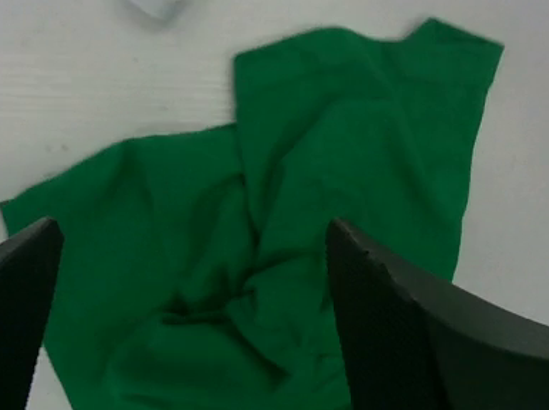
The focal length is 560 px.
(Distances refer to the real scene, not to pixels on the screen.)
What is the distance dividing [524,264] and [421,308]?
238 millimetres

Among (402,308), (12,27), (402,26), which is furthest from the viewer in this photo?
(402,26)

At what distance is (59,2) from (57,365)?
17.6 centimetres

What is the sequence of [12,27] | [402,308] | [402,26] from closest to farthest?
1. [402,308]
2. [12,27]
3. [402,26]

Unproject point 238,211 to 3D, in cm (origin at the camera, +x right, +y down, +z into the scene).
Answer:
(-1.8, 0.3, 26.8)

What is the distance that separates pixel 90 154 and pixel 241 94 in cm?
8.0

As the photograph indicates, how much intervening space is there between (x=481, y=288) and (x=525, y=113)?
0.092 m

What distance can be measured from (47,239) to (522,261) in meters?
0.246

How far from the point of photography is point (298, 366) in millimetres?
259

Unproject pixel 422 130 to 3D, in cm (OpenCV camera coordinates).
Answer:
(7.1, -3.7, 27.5)

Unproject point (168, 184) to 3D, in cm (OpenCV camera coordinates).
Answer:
(-5.0, -1.0, 26.0)

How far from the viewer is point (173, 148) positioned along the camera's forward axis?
261 millimetres

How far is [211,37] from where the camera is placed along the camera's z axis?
26.7 cm

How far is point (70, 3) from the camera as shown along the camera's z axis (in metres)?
0.256

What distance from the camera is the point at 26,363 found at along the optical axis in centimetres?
11.9

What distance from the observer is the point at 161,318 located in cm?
26.2

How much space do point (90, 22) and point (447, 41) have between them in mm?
173

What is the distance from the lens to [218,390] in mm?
262

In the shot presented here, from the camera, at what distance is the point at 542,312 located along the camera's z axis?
0.992ft

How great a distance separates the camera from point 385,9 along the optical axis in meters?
0.277

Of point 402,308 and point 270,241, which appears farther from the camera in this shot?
point 270,241

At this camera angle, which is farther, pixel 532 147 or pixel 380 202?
pixel 532 147

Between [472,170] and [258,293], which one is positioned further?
[472,170]
